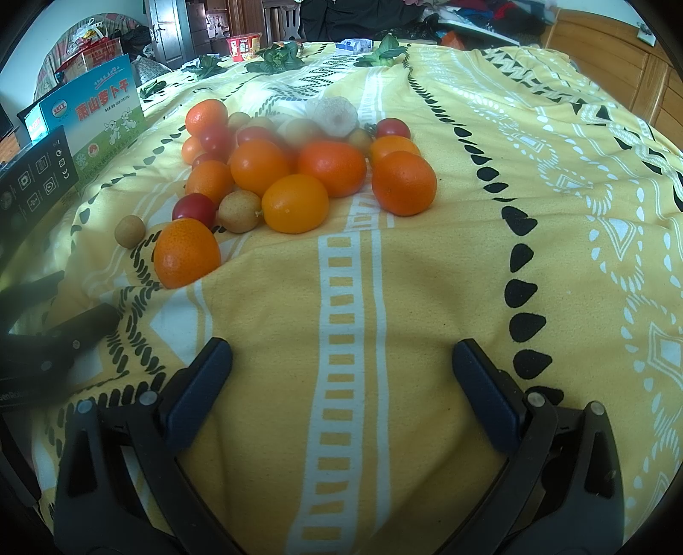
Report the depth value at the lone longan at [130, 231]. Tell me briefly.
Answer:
The camera is 0.131m from the lone longan at [130, 231].
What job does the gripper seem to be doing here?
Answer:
It seems to be getting ready to pick up or sort the fruit piled on the patterned cloth.
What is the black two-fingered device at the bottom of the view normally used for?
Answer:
Gripping and picking up objects
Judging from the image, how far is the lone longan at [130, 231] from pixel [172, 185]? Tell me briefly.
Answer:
I'd say 0.061m.
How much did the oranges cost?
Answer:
I can't tell what the oranges cost from a photo.
